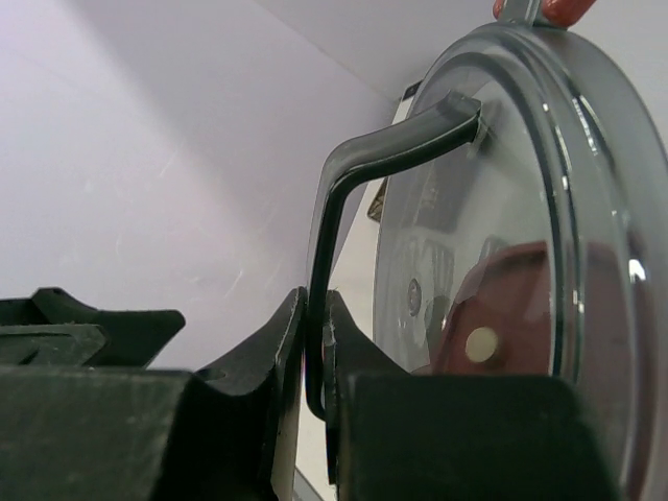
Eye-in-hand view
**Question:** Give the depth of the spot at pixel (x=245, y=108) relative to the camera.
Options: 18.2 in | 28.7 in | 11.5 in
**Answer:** 28.7 in

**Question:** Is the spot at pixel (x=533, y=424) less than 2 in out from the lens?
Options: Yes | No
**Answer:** Yes

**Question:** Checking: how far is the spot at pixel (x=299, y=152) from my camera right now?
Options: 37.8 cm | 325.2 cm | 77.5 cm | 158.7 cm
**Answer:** 77.5 cm

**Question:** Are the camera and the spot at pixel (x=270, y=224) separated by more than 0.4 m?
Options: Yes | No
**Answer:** Yes

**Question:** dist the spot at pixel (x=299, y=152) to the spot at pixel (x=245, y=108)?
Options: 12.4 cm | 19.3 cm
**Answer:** 12.4 cm

